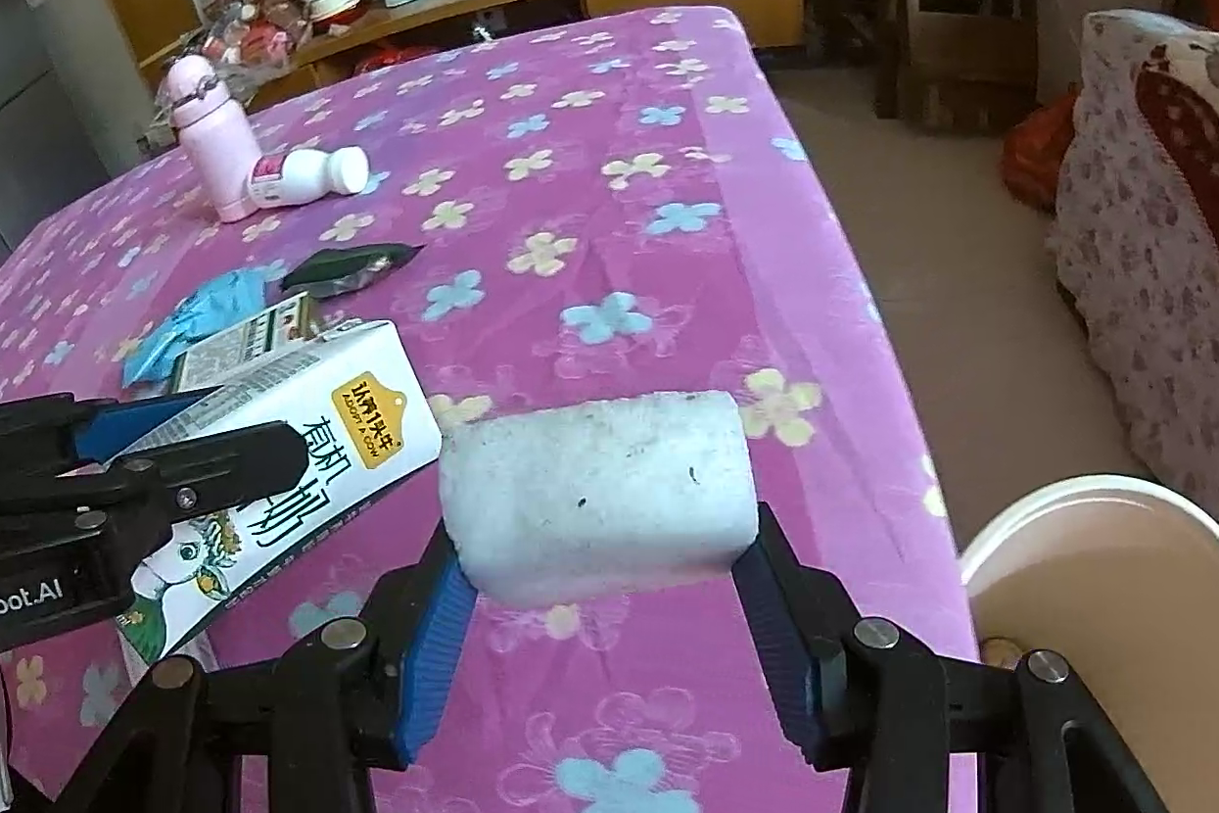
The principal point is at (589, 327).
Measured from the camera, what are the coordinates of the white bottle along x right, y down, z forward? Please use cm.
(-25.1, -16.1, 45.1)
